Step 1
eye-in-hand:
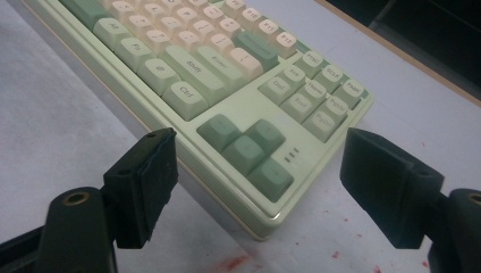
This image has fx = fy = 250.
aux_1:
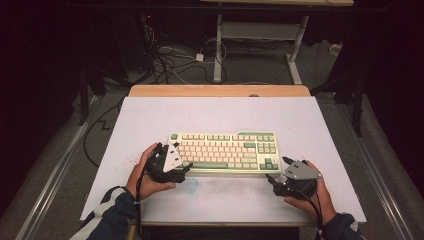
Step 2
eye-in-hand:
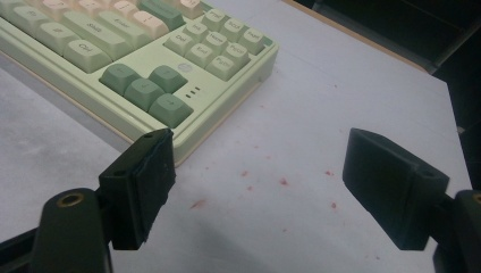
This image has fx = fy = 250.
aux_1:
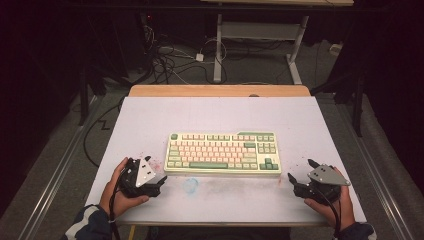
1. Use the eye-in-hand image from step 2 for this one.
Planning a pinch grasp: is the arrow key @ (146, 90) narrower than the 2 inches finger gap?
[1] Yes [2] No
[1]
